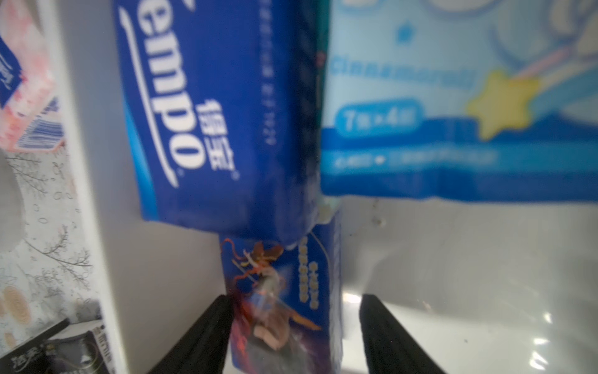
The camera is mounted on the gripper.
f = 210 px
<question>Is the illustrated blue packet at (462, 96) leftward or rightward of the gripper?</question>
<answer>right</answer>
